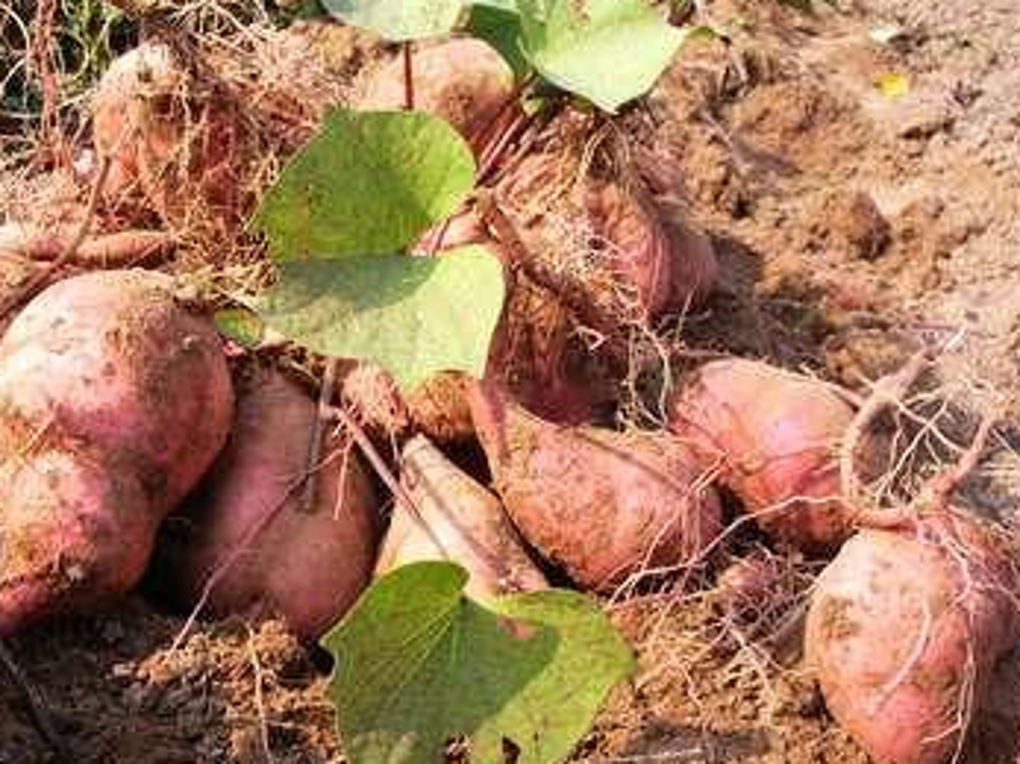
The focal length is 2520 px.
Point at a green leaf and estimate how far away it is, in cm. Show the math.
Location: (465, 689)
Opposite edges: (339, 730), (621, 642)
Apparent size = sqrt((621 - 339)^2 + (730 - 642)^2) = 295 px
Actual size ≈ 12.2 cm
Depth = focal length * actual size / apparent size = 2520 * 12.2 / 295 = 104.2 cm
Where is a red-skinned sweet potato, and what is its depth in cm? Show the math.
Location: (98, 436)
Opposite edges: (36, 618), (148, 271)
Apparent size = sqrt((148 - 36)^2 + (618 - 271)^2) = 365 px
Actual size ≈ 16.2 cm
Depth = focal length * actual size / apparent size = 2520 * 16.2 / 365 = 111.8 cm
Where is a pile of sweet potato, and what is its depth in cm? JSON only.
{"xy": [512, 430], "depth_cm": 115.8}
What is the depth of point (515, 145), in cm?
120.9
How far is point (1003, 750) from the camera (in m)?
1.123
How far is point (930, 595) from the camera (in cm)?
109.1
